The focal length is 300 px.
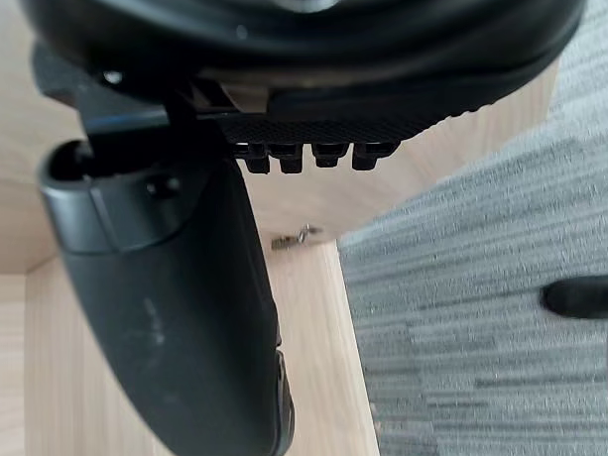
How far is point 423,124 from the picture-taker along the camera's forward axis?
7.4cm

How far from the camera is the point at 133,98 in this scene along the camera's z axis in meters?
0.05

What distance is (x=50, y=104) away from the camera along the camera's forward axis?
7.53 inches

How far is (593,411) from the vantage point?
42.2cm

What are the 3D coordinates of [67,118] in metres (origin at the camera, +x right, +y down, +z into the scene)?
(-0.157, -0.073, 0.205)

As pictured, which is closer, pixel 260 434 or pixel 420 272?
pixel 260 434

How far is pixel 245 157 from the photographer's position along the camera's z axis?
0.403 feet

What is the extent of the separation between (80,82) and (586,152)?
664mm

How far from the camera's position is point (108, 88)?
49 mm

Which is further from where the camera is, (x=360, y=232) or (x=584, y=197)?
(x=360, y=232)

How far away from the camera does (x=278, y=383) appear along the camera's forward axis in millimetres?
74

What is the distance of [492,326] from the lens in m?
0.51

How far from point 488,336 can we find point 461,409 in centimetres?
14.4

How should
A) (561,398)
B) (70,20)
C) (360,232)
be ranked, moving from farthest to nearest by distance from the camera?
(360,232)
(561,398)
(70,20)

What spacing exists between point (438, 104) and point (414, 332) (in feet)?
1.99

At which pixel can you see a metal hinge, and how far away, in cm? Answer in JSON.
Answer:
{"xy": [295, 238], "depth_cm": 57.0}

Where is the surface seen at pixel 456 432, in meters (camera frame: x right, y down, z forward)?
(0.278, 0.373, 0.523)

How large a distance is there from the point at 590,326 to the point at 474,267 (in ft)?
0.60
